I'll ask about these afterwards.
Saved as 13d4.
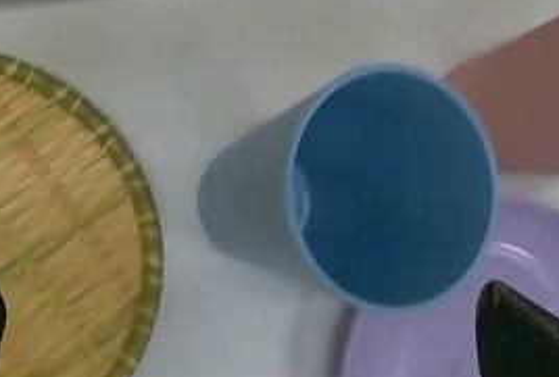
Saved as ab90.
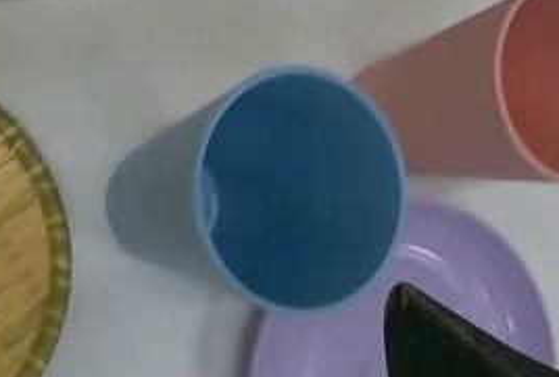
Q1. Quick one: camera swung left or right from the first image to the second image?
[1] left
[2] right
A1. [2]

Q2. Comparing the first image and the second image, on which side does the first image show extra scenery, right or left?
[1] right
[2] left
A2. [2]

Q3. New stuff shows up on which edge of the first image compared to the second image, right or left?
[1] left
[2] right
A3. [1]

